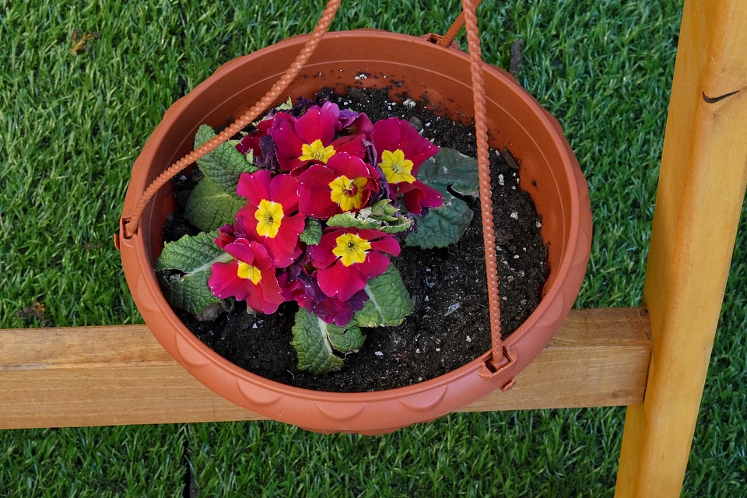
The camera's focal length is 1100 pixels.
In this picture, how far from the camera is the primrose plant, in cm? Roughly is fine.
The estimated depth of the primrose plant from the camera is 60 centimeters.
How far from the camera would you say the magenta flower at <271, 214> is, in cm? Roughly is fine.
As far as I can tell, the magenta flower at <271, 214> is 60 centimeters from the camera.
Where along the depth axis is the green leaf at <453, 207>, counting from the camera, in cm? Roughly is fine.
Measured from the camera, the green leaf at <453, 207> is 67 centimeters away.
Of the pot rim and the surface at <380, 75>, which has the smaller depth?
Of the two, the pot rim and the surface at <380, 75>, the one nearest the camera is the pot rim.
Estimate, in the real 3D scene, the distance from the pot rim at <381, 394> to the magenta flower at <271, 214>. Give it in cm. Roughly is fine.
The 3D distance between the pot rim at <381, 394> and the magenta flower at <271, 214> comes to 11 centimeters.
